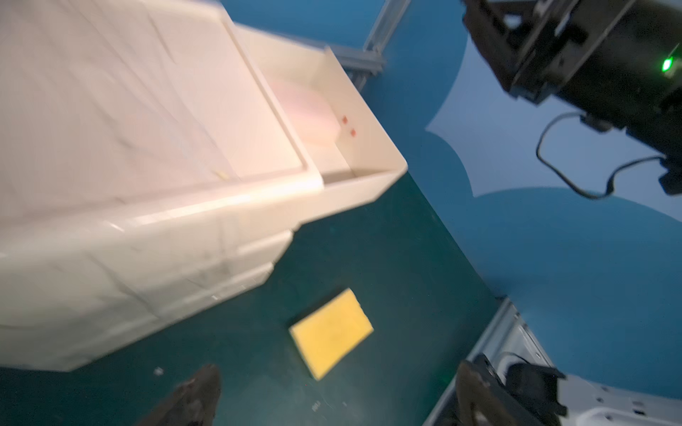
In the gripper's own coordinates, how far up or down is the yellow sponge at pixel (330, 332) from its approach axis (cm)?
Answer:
down by 18.3 cm
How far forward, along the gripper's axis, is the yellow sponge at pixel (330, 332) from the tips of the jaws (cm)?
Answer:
17.6 cm
